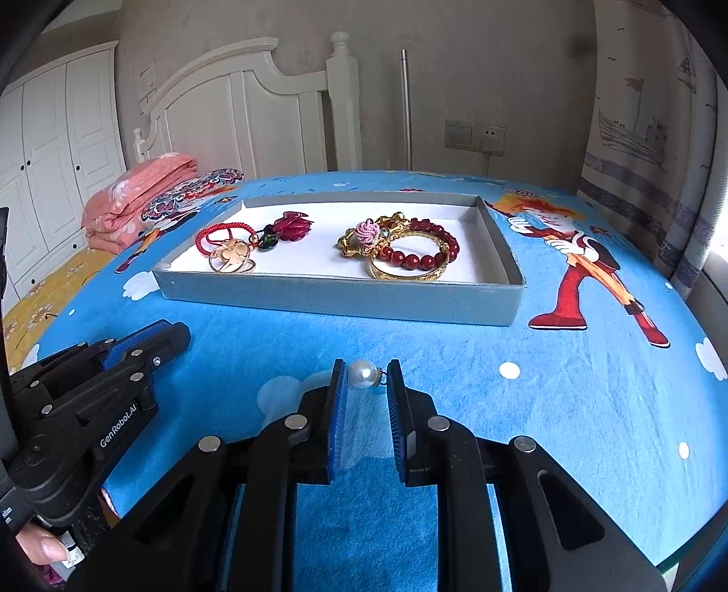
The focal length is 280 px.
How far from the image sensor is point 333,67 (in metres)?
0.604

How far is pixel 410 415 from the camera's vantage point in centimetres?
8.3

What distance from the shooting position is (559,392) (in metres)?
0.122

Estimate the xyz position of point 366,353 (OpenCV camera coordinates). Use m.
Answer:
(0.000, 0.030, 0.158)

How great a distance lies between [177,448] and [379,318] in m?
0.146

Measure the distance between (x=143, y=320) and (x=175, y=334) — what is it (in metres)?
0.097

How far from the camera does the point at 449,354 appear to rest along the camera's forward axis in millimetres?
153

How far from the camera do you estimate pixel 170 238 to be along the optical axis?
1.122 feet

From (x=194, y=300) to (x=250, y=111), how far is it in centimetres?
96.2

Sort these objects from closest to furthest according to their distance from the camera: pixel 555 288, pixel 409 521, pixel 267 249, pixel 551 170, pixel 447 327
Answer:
1. pixel 409 521
2. pixel 447 327
3. pixel 555 288
4. pixel 267 249
5. pixel 551 170

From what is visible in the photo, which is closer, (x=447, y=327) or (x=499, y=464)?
(x=499, y=464)

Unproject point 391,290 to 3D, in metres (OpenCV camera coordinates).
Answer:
(0.015, -0.006, 0.161)

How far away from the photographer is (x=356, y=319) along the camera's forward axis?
0.181m

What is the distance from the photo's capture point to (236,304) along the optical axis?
0.645 feet

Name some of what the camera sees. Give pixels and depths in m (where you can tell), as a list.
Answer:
- red bead bracelet (421, 255)
- tray (337, 298): 0.173 m

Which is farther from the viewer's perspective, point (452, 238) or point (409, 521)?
point (452, 238)

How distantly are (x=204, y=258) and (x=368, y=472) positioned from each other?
10.32 inches

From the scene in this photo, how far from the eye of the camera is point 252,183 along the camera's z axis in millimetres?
492
